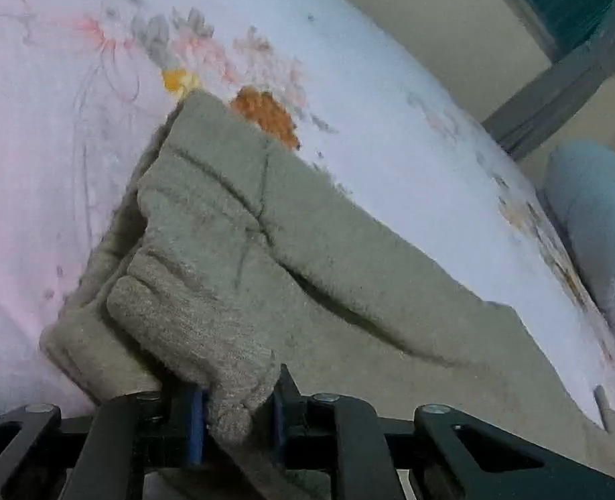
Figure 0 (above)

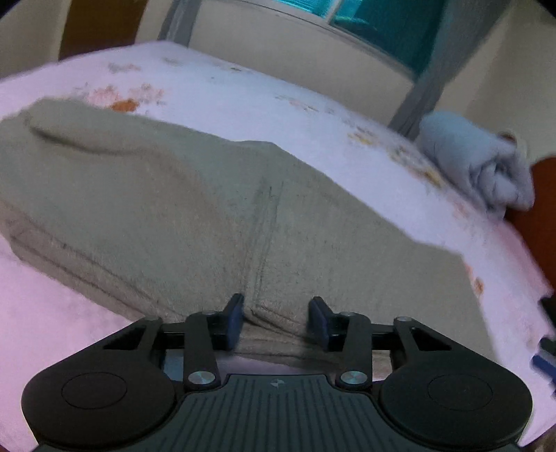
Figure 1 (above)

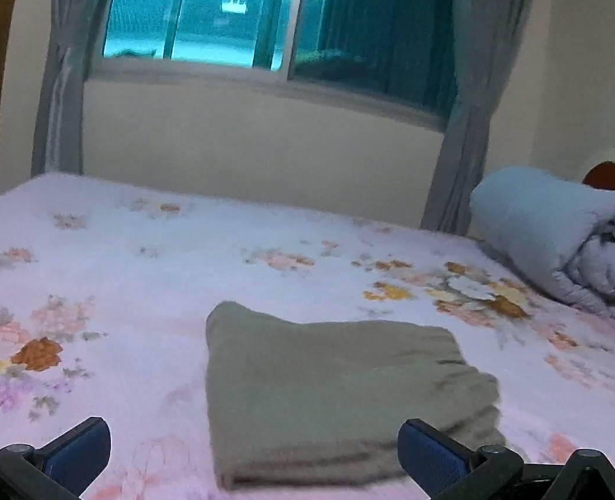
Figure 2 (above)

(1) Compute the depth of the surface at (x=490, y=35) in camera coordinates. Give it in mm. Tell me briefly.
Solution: I'd say 1658 mm.
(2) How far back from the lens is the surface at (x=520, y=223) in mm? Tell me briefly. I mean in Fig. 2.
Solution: Maybe 1115 mm.
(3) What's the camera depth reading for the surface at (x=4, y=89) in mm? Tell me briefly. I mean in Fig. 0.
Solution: 158 mm or so.
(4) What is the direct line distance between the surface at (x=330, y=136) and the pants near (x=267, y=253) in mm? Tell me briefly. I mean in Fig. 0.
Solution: They're about 229 mm apart.
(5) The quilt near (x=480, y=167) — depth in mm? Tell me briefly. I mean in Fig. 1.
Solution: 749 mm or so.
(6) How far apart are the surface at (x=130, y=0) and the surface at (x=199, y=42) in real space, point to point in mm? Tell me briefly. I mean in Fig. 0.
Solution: About 59 mm, straight-line.
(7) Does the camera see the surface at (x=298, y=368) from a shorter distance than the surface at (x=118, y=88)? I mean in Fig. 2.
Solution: Yes
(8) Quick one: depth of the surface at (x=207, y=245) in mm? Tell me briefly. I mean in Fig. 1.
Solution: Close to 160 mm.
